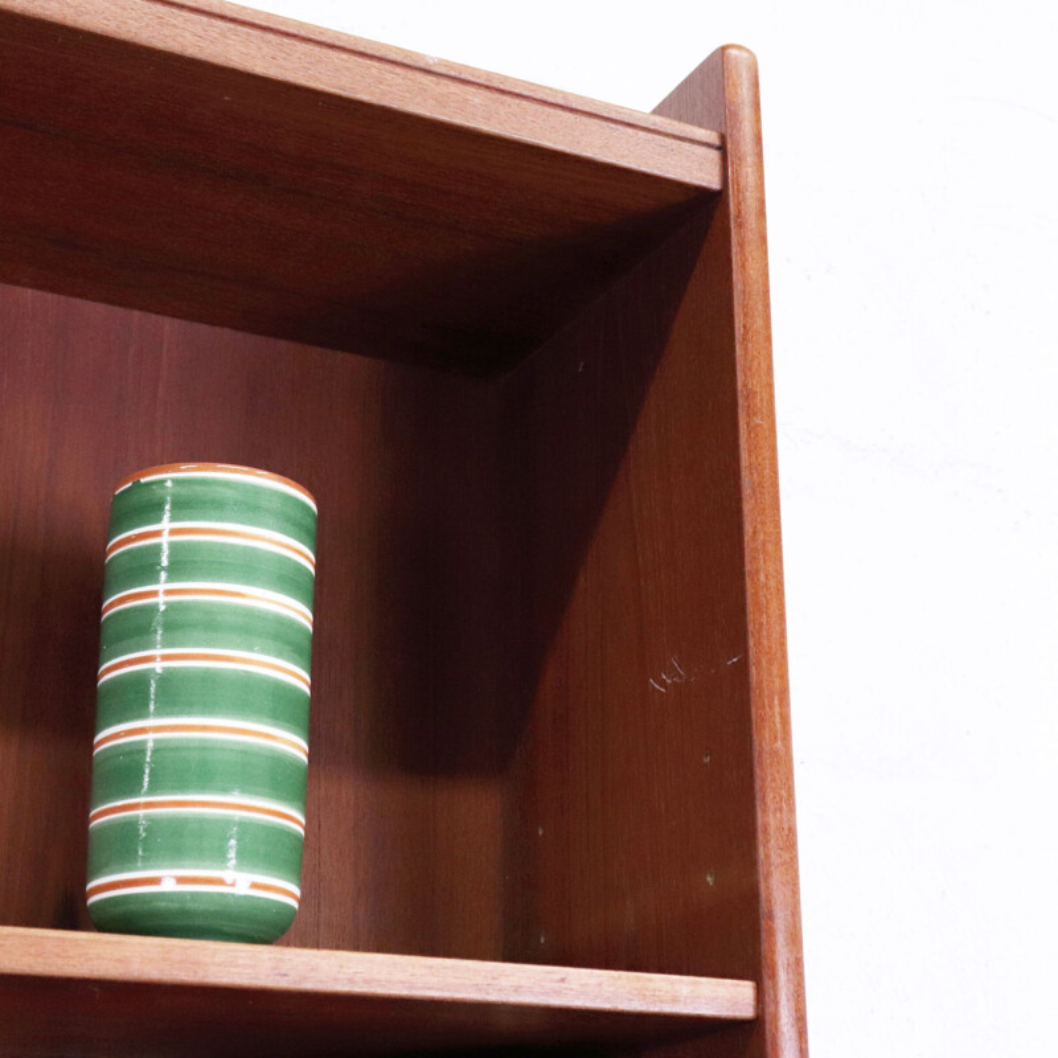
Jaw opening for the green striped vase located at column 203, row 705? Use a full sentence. From the image, the width of the green striped vase located at column 203, row 705 is estimated at 9.0cm.
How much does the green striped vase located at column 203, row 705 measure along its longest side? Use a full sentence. At full length, the green striped vase located at column 203, row 705 measures close to 20.5cm.
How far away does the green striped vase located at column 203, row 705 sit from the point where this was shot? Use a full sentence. Seen from the camera, the green striped vase located at column 203, row 705 lies at a depth of 106.8cm.
